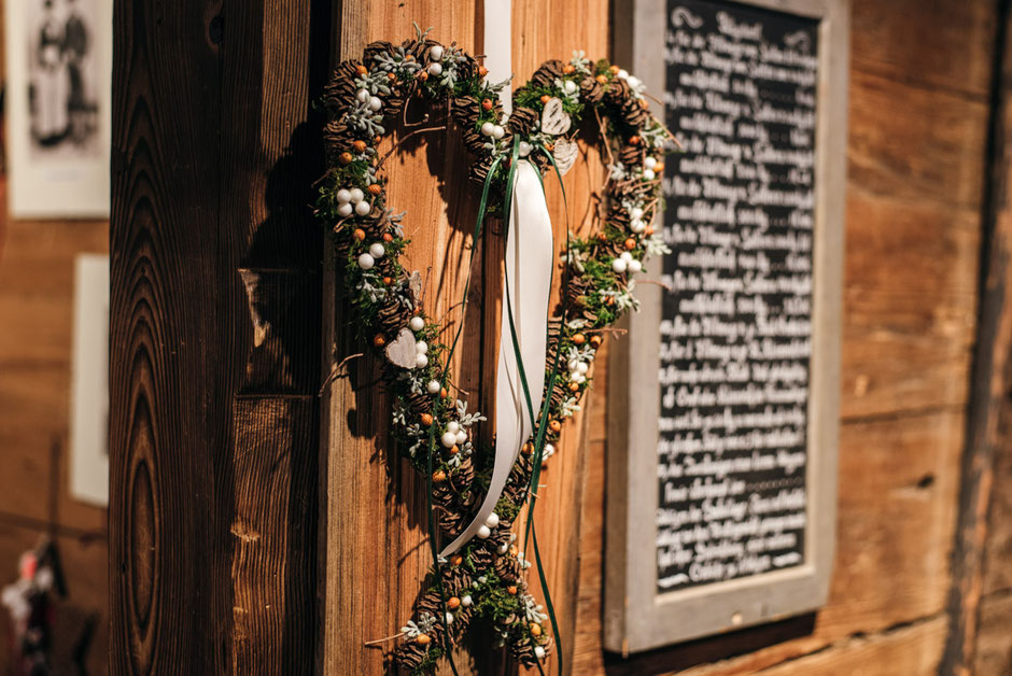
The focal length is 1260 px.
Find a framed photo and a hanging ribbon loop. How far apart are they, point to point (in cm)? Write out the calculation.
Framed photo: pixel (89, 381), depth ≈ 126.6 cm
Hanging ribbon loop: pixel (525, 332), depth ≈ 85.6 cm
Difference across the image ≈ 43.6 cm
Depth difference = 126.6 - 85.6 = 41.0 cm
Distance = √(difference across the image² + depth difference²) = √(43.6² + 41.0²) = 59.8 cm
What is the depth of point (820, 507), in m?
1.10
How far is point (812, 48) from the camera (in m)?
1.08
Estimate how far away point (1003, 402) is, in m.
1.26
